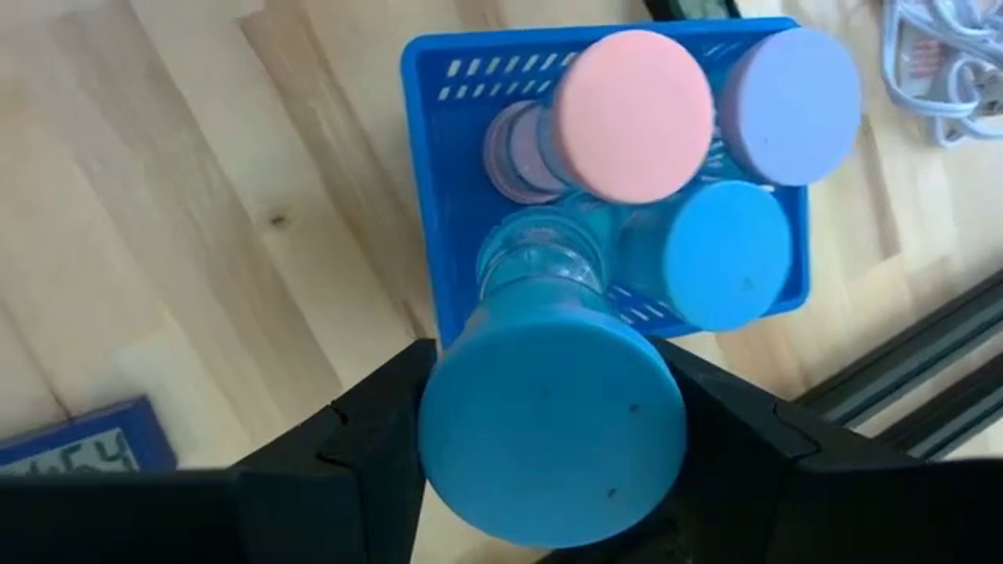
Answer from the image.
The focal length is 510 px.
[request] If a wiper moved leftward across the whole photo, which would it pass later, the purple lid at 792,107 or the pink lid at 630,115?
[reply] the pink lid
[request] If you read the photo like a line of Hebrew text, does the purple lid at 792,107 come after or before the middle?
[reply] before
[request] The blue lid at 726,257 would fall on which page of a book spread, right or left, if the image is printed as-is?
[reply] right
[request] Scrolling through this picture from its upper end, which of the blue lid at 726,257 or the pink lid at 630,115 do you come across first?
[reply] the pink lid
